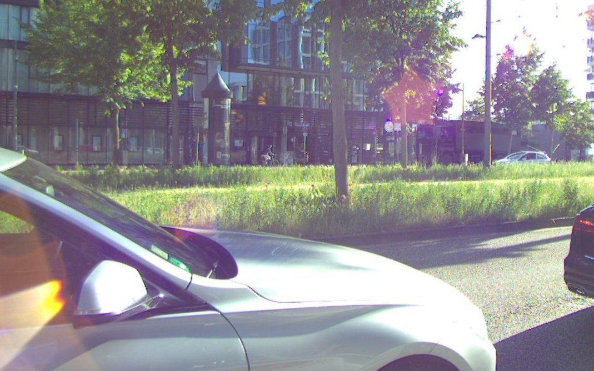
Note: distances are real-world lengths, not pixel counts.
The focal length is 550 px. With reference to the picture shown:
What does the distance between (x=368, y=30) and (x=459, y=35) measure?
4.28 metres

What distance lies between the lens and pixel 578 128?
47249mm

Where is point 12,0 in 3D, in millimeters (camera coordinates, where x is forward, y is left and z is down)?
(38795, 19809, -12489)

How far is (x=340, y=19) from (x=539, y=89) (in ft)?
69.8

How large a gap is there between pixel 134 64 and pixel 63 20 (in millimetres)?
3845

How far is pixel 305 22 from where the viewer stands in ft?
27.7

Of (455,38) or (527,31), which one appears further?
(527,31)

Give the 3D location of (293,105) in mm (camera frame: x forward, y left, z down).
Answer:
(48807, 325, -6920)

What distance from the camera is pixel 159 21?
17.7m

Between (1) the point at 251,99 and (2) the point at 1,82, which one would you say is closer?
(2) the point at 1,82

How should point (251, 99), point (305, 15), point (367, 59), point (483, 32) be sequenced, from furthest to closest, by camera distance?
point (251, 99) → point (483, 32) → point (367, 59) → point (305, 15)

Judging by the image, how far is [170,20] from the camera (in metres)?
18.4

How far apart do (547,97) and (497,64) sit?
15406 mm

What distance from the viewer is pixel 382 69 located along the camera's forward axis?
2533 centimetres

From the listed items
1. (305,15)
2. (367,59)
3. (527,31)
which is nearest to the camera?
(305,15)

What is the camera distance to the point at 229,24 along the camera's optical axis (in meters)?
20.6

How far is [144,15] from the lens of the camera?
17.7m

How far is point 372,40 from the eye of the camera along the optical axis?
20851 millimetres

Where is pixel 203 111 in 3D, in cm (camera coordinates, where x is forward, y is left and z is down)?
(2963, 502, -384)

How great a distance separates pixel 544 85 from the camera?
2673 cm

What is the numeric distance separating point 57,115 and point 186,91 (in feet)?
31.8

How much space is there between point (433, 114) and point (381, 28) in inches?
740

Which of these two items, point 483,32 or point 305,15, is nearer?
point 305,15
